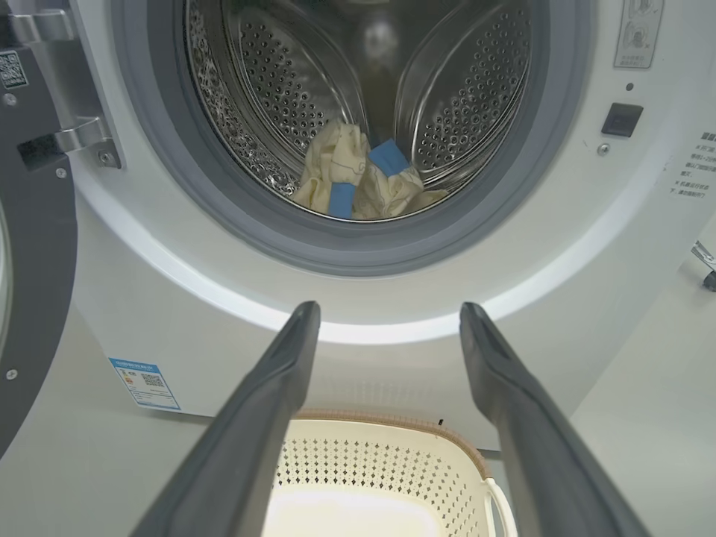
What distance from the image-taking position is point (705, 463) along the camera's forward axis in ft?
1.627

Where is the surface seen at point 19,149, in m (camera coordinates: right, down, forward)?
(-0.213, -0.075, 0.235)

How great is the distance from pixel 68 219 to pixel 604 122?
39.3 cm

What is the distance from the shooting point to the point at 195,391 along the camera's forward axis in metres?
0.493

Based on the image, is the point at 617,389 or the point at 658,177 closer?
the point at 658,177

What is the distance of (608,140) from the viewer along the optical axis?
241 mm

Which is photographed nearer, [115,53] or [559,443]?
[559,443]

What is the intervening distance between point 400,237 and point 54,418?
0.585 metres

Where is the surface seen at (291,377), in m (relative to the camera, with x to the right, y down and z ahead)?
(-0.015, 0.025, 0.086)

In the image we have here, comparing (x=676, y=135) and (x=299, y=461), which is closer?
(x=676, y=135)

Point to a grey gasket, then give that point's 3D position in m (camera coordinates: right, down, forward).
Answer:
(270, 230), at (-0.079, -0.034, 0.340)

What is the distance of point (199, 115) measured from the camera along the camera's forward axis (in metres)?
0.314

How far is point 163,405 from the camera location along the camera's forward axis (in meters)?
0.528

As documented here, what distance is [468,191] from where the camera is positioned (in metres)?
0.304

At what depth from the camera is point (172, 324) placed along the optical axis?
1.345 feet

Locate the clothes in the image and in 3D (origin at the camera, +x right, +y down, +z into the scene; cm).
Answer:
(359,183), at (0.3, -10.2, 43.4)

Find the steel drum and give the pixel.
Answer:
(463, 96)

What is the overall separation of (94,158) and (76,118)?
0.039 m

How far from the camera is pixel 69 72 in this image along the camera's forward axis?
0.261 meters

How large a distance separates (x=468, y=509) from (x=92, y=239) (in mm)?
454
